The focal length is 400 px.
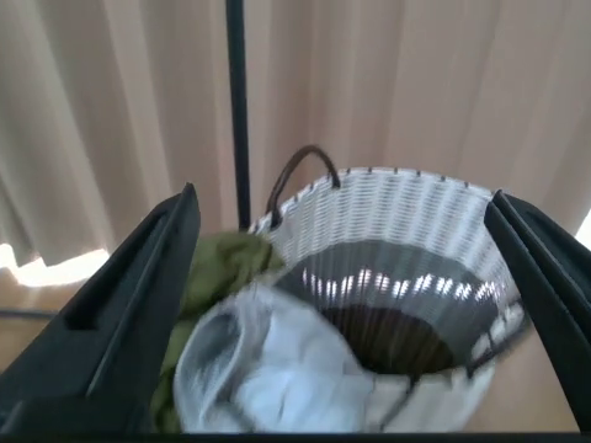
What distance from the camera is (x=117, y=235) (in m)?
0.984

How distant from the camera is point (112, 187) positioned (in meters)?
0.910

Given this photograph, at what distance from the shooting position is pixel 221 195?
963 millimetres

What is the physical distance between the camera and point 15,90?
0.779 meters

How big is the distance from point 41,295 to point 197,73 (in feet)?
2.007

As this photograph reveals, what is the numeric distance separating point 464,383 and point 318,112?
0.644 metres

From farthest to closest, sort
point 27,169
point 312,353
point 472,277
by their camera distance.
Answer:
point 27,169 → point 472,277 → point 312,353

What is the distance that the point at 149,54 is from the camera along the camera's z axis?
0.764 m

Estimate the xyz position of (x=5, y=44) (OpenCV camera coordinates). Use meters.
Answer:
(-0.519, -0.317, 0.735)

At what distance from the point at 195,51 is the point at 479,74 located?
0.589m

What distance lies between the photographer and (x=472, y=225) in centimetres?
63.9

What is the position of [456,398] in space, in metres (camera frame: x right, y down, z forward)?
(0.145, 0.160, 0.354)

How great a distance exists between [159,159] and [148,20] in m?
0.286

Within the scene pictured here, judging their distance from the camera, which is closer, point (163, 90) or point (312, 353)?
point (312, 353)

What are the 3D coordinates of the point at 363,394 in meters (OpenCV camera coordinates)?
(0.058, 0.147, 0.337)

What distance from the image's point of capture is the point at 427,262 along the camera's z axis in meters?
0.707

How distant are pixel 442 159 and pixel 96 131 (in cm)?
77.6

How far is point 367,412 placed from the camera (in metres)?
0.342

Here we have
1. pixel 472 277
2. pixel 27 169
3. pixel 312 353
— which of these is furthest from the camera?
pixel 27 169

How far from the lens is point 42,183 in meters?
0.889

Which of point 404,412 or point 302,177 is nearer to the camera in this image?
point 404,412

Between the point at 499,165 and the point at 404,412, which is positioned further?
the point at 499,165

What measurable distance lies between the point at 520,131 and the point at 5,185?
43.77 inches
